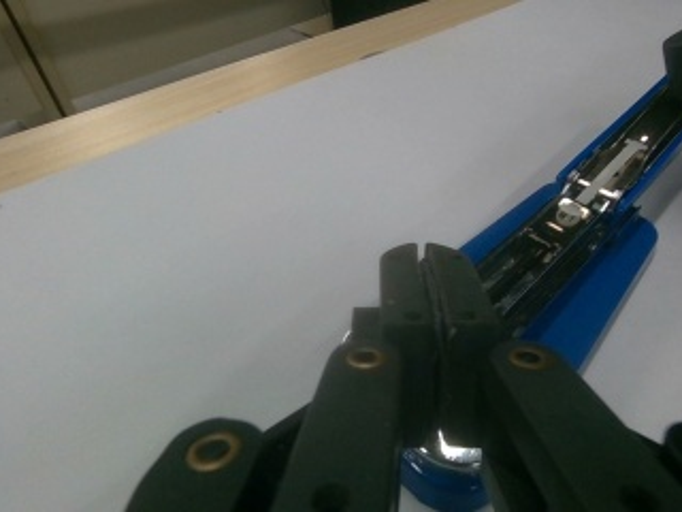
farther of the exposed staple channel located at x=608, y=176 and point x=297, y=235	Point x=297, y=235
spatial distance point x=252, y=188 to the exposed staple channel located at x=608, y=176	6 inches
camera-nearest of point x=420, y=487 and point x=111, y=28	Point x=420, y=487
